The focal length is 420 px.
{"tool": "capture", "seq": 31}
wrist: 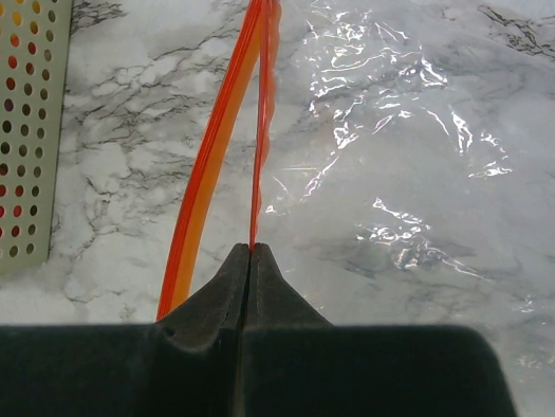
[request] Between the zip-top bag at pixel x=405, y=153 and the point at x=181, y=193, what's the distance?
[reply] Approximately 6.4 inches
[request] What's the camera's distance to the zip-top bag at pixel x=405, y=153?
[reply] Approximately 10.7 inches
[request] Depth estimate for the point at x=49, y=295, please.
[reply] Approximately 13.3 inches
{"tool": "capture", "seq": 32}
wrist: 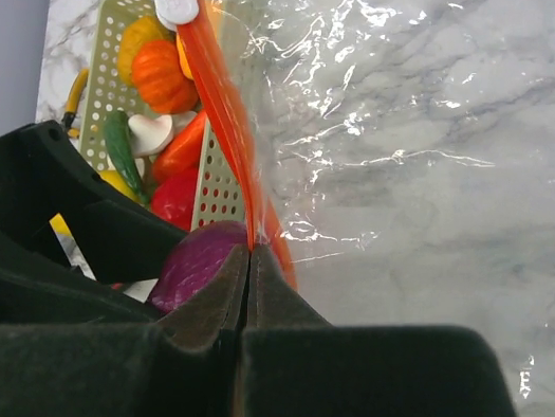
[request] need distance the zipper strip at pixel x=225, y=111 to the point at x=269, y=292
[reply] Approximately 2.6 inches
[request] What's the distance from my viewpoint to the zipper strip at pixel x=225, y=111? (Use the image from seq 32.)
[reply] Approximately 5.3 inches
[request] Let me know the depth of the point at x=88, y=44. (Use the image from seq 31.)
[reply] Approximately 12.8 inches
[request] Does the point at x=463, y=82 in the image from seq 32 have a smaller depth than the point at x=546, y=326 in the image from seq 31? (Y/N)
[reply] N
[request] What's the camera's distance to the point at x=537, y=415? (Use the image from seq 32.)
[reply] Approximately 11.5 inches
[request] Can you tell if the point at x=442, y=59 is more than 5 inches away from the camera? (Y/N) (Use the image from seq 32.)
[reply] Y
